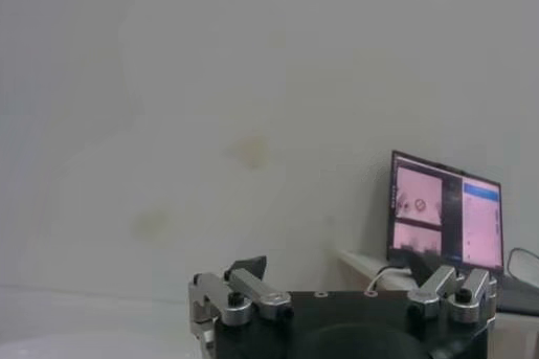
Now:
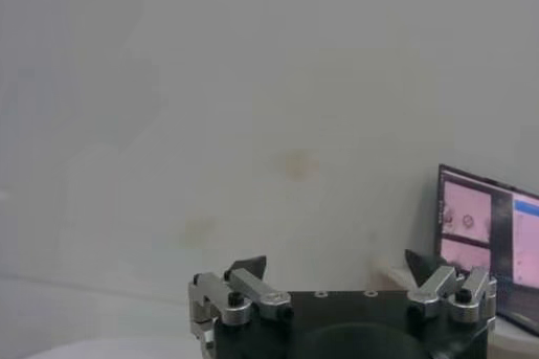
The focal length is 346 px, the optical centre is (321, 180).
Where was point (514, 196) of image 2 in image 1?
[463, 179]
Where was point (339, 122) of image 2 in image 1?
[292, 110]
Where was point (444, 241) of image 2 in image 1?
[397, 225]
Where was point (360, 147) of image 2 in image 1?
[313, 134]
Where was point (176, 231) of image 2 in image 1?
[123, 225]
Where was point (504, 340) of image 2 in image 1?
hidden
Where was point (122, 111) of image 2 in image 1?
[57, 99]
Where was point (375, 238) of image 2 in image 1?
[330, 224]
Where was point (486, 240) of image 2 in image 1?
[437, 222]
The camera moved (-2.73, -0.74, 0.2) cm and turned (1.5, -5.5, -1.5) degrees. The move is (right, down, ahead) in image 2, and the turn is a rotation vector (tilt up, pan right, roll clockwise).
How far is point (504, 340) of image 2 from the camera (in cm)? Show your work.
In image 1: hidden, so can't triangulate
Depth by eye ≈ 44.2 cm
